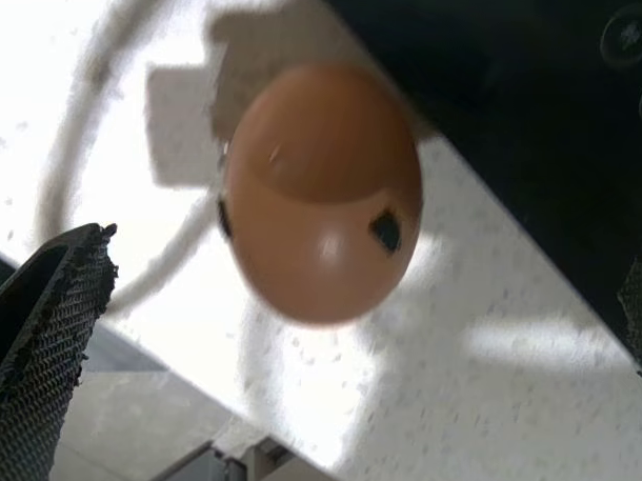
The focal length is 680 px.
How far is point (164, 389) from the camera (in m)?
1.310
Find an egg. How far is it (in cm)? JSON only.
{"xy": [323, 193], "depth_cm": 12.8}
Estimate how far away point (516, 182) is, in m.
0.165
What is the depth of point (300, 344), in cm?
20.1
